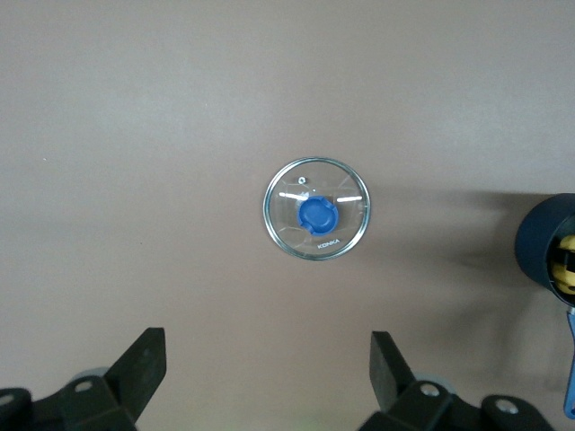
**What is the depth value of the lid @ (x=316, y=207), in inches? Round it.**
21 in

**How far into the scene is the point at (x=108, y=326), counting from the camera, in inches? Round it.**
25 in

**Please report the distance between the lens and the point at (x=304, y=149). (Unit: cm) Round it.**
56 cm

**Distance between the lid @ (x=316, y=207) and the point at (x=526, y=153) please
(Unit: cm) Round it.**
35 cm

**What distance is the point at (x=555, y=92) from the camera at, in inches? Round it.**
21 in

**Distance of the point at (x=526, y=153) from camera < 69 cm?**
yes

